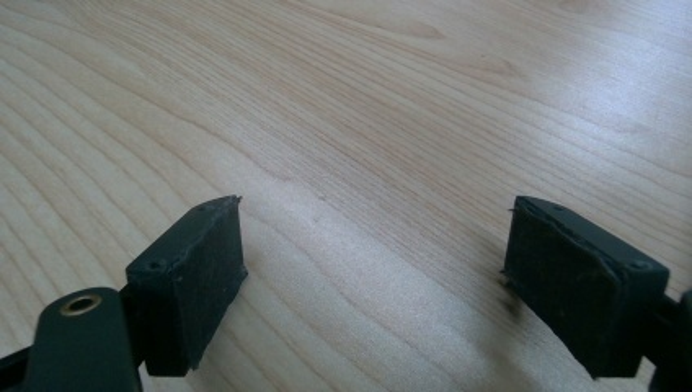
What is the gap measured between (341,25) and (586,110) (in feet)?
0.34

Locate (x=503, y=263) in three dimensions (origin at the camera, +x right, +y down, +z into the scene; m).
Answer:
(0.046, 0.020, 0.102)

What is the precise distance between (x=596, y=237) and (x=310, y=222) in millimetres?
72

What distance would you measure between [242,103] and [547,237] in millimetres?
109

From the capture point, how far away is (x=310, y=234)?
0.350ft

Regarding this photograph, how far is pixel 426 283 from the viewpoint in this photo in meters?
0.10

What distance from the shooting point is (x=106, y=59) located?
0.14 metres

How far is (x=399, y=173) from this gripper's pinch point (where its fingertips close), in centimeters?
1.7

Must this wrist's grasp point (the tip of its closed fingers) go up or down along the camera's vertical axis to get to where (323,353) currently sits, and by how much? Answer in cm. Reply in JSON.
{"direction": "down", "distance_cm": 3.4}

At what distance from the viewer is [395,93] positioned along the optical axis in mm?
135

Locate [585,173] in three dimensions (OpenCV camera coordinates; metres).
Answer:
(0.080, -0.007, 0.118)

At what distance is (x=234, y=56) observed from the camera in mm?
146

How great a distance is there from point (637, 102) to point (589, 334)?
0.11 meters

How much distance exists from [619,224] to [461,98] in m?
0.07

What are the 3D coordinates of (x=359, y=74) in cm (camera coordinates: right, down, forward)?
(0.6, -4.8, 14.0)

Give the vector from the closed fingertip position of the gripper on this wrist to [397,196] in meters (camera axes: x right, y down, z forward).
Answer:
(0.008, -0.006, 0.001)

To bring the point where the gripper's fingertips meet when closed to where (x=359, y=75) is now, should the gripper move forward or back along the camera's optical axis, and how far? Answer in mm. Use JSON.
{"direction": "forward", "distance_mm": 28}

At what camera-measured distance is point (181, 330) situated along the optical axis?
61 mm

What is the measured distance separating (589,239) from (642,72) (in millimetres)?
119

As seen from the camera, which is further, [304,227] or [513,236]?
[304,227]

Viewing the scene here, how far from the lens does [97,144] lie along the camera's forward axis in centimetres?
12.4

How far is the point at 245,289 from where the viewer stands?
0.10 m

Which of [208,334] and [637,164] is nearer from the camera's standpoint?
[208,334]

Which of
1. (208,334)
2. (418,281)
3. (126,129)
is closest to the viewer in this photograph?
(208,334)

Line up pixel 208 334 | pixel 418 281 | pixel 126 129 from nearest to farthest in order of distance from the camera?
pixel 208 334 < pixel 418 281 < pixel 126 129

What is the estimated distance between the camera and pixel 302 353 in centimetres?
9.0

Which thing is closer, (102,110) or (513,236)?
(513,236)
